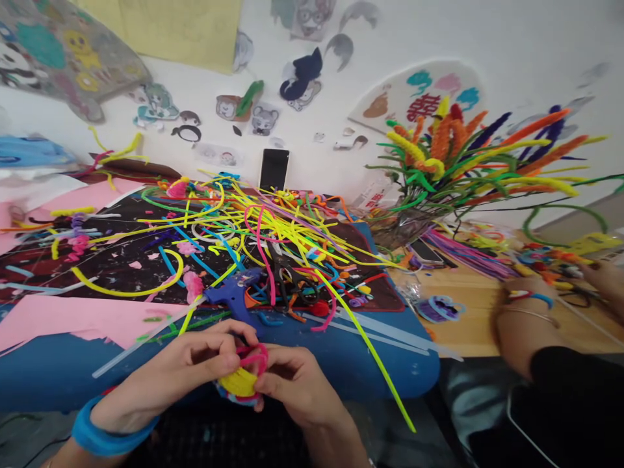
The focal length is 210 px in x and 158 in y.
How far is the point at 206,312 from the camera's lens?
0.26m

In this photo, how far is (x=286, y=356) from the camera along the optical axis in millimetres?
198

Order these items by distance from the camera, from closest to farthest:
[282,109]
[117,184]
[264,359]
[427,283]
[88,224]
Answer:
[264,359] < [88,224] < [117,184] < [282,109] < [427,283]

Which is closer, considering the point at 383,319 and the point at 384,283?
the point at 383,319

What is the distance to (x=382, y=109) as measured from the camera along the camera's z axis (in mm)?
557

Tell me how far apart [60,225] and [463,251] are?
994 mm

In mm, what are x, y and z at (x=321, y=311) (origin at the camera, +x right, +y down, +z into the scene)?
(12, 155, 318)

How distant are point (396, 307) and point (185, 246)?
1.332 ft

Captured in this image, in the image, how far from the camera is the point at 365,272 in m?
0.46

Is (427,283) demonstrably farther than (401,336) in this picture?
Yes

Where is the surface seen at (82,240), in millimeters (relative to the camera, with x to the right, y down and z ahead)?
(-354, 13, 240)

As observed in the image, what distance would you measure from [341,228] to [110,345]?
20.12 inches

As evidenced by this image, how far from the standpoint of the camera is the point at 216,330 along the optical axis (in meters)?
0.20

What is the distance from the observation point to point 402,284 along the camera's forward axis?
1.780ft

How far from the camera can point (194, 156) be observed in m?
0.51

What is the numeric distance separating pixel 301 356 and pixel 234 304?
11.3 cm

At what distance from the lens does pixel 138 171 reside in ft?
1.53

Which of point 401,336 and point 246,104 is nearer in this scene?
point 401,336

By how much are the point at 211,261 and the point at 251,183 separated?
1.149 ft

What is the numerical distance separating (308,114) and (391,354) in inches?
25.73

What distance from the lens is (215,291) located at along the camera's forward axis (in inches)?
10.25

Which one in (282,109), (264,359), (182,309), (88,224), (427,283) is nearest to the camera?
(264,359)

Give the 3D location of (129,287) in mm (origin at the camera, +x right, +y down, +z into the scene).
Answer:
(-257, 102, 235)
